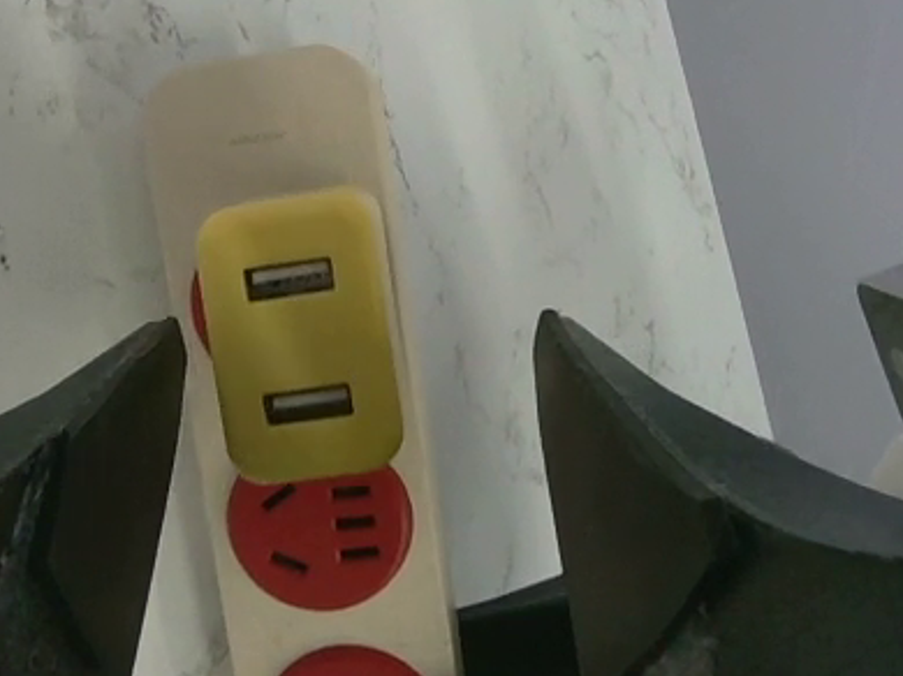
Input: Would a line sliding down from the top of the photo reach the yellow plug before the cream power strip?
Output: No.
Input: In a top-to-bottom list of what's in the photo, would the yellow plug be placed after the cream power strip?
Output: Yes.
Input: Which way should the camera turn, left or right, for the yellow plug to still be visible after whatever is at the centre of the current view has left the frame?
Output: Left.
